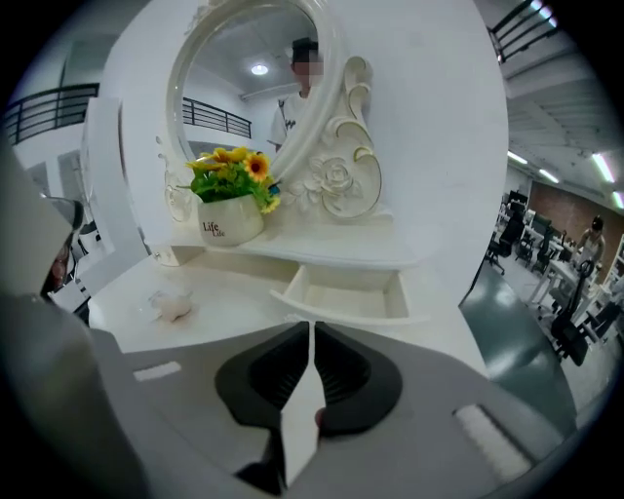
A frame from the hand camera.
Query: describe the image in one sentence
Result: A gripper's fisheye view of a white vanity table with an ornate oval mirror, a pot of yellow flowers and an open drawer, with an office area in the background.
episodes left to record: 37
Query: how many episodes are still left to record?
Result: There are 37 episodes left to record.
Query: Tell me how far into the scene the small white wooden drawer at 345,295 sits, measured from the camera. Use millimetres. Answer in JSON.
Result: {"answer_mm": 230}
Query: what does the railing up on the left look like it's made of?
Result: It looks like black-painted metal.
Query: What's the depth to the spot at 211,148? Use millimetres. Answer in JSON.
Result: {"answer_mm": 313}
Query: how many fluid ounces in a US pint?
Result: 16 US fluid ounces
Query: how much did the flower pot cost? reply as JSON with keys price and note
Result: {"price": null, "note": "can't tell the price from a photo"}
